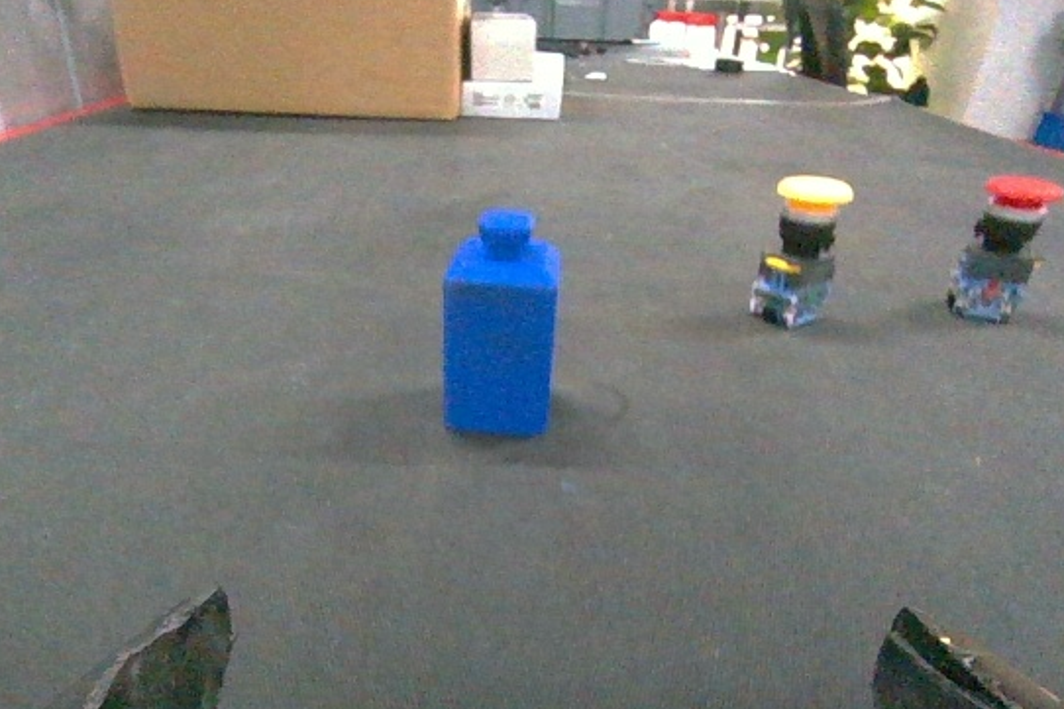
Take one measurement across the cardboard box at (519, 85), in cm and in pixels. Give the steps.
Actual span ≈ 14.7 cm
Opposite edges: (464, 85), (562, 85)
Apparent span = 562 - 464 = 98 px
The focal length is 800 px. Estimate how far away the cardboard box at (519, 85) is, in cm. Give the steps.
Distance = focal length * actual span / apparent span = 800 * 14.7 / 98 = 120.0 cm
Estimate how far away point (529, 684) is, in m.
0.241
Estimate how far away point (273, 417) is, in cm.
36.8
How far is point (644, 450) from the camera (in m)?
0.348
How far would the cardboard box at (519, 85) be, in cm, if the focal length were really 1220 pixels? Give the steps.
Distance = focal length * actual span / apparent span = 1220 * 14.7 / 98 = 183.0 cm
